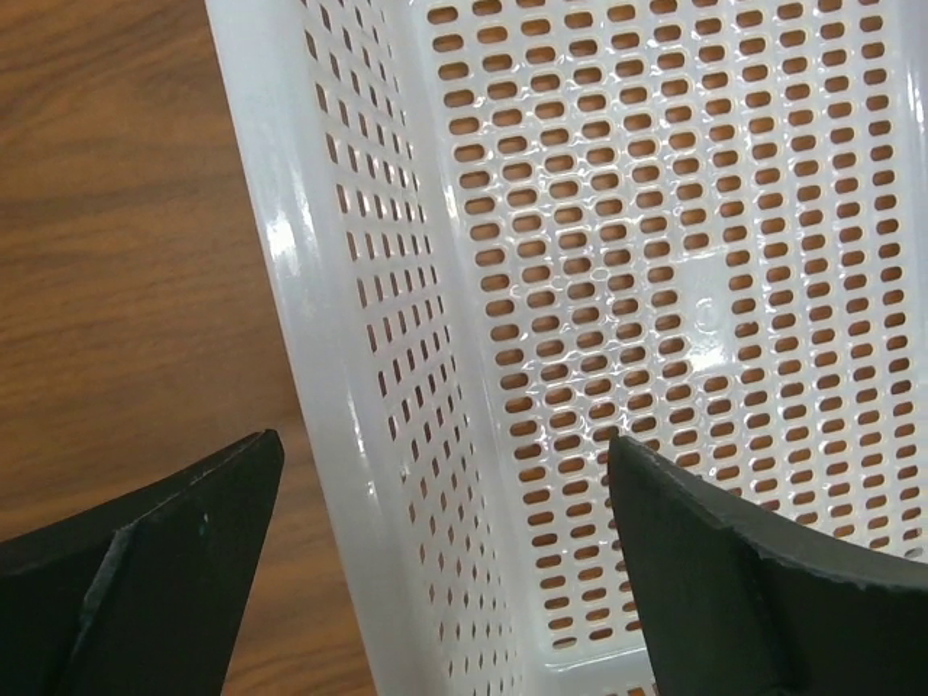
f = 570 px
For the white perforated basket seen at (558, 224), what's the left/right correction for the gripper? Answer in m. Reply in plain English. For the white perforated basket seen at (558, 224): 0.041 metres to the right.
How far in front of the tool tip does the white perforated basket seen at (558, 224) sit along the approach axis, ignoring sideways offset? Answer in m. Tell me briefly. Something like 0.095 metres.
